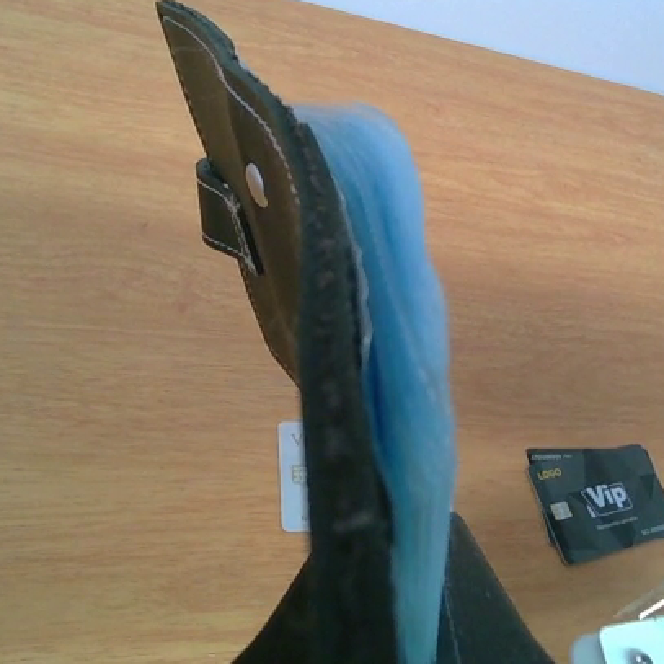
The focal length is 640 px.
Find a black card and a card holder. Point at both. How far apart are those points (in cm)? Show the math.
Black card: at (602, 503), depth ~ 34.8 cm
Card holder: at (317, 345), depth ~ 6.4 cm
Gap in the image plane ~ 15.6 cm
Depth gap = 34.8 - 6.4 = 28.4 cm
Total distance = sqrt(gap in the image plane**2 + depth gap**2) = sqrt(15.6**2 + 28.4**2) = 32.4 cm
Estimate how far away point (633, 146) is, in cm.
58.4
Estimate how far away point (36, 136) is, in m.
0.362
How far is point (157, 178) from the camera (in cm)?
37.4
